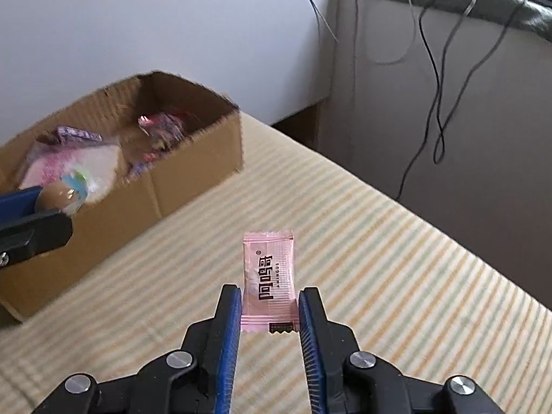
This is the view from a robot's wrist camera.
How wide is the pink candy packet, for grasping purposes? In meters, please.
0.019 m
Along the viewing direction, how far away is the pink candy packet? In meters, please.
0.128 m
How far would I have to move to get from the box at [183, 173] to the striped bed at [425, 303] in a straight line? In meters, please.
0.209 m
